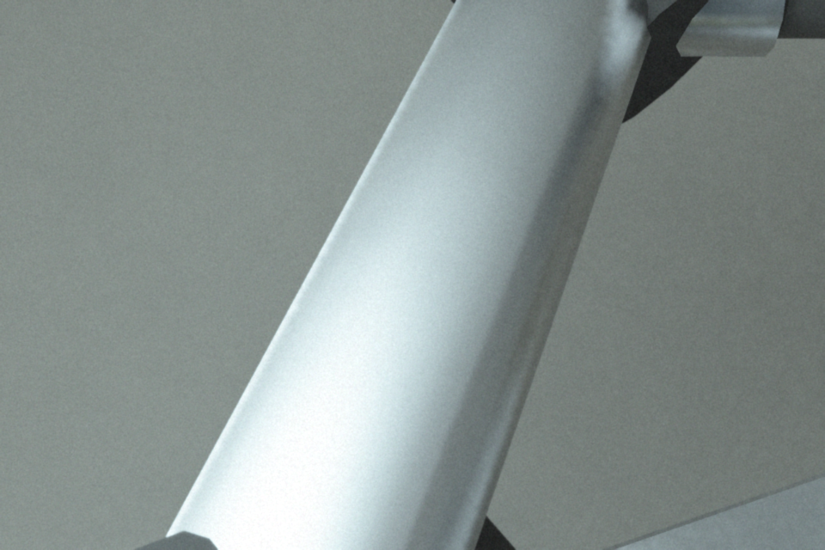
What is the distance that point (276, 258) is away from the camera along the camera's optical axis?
4.946 ft

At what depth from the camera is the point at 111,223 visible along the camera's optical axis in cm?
151.6

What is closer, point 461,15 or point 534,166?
point 534,166

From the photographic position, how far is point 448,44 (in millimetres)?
655

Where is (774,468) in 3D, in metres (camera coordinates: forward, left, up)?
(1.457, -0.253, -0.135)

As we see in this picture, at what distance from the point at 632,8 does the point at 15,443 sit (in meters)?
0.857

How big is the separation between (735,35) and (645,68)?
3.5cm

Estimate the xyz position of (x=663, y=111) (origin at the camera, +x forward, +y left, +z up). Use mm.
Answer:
(1552, -187, 122)

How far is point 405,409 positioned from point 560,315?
1.013 meters

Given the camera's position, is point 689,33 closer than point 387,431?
No

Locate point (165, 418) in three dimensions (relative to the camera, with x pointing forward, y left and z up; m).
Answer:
(1.465, 0.173, -0.101)

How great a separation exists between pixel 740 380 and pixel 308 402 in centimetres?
102.8

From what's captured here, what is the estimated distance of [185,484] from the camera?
1.449m

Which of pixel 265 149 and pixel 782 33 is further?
pixel 265 149

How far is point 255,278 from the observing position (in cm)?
150.2

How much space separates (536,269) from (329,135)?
0.986 m

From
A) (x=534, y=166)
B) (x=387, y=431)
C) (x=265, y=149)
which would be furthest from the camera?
(x=265, y=149)

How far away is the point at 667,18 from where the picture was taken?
728 mm

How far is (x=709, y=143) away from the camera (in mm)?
1543

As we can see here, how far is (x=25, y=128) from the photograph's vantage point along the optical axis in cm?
154.1

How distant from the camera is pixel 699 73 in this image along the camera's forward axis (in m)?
1.563

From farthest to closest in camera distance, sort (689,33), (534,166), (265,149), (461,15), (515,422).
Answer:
(265,149)
(689,33)
(461,15)
(534,166)
(515,422)

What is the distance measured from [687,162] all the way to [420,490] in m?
1.092
